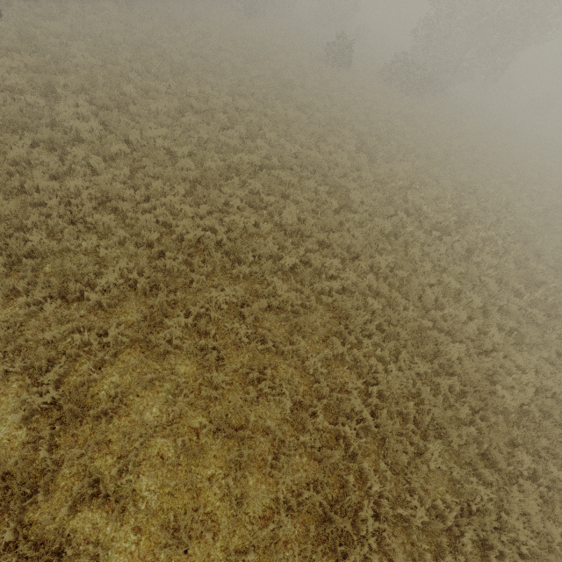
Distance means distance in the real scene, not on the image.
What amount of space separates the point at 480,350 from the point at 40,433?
10.6 metres

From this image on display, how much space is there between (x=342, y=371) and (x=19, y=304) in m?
7.49

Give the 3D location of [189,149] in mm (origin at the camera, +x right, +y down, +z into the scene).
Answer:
(-3500, -5008, 10719)

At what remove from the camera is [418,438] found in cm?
659

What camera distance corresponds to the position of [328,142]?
15.2m

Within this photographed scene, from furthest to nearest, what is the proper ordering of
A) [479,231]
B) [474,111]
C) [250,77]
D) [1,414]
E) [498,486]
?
1. [474,111]
2. [250,77]
3. [479,231]
4. [498,486]
5. [1,414]

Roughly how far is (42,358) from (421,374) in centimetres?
867

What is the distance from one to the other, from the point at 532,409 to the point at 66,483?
10.7 m

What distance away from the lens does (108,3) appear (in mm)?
19312

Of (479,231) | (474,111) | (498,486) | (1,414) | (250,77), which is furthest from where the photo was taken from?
(474,111)

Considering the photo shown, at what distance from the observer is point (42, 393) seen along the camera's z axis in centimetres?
507

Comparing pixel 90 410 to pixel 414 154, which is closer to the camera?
pixel 90 410

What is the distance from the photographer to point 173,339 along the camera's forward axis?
6.10 m

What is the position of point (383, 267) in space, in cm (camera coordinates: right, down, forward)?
(345, -46, 947)

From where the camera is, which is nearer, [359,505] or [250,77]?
[359,505]

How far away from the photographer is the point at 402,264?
9.83 meters

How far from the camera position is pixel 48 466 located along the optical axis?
179 inches

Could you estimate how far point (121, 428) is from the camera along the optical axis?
5184mm

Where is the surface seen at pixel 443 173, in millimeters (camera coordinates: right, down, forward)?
(10090, -6663, 17406)

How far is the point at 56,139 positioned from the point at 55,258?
15.8ft

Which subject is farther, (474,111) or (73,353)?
(474,111)

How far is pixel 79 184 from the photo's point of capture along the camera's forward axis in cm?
805
